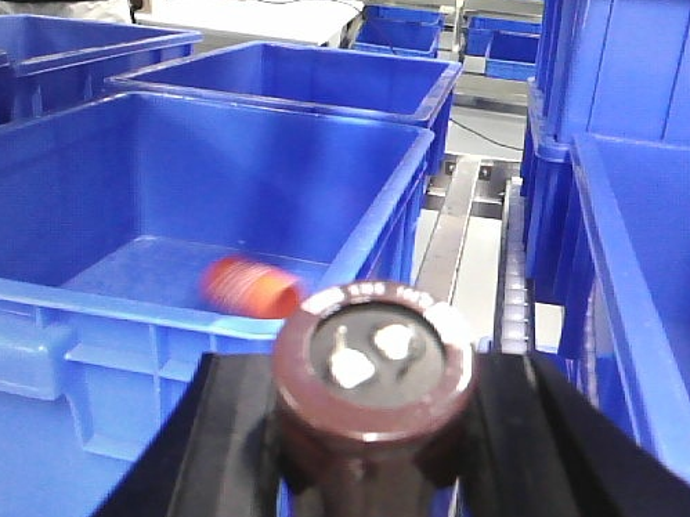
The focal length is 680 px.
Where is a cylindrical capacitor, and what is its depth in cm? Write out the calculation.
Location: (372, 360)
Edges: (280, 426), (462, 426)
Span in pixels = 462 - 280 = 182 px
Real span ≈ 2.4 cm
Depth = focal length · real span / span in pixels = 680 · 2.4 / 182 = 9.0 cm
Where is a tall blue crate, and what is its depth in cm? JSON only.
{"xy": [61, 60], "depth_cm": 81.0}
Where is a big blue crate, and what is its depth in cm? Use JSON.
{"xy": [80, 219], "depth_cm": 63.2}
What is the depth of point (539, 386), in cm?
10.0
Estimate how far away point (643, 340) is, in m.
0.294
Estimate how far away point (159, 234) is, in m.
0.738
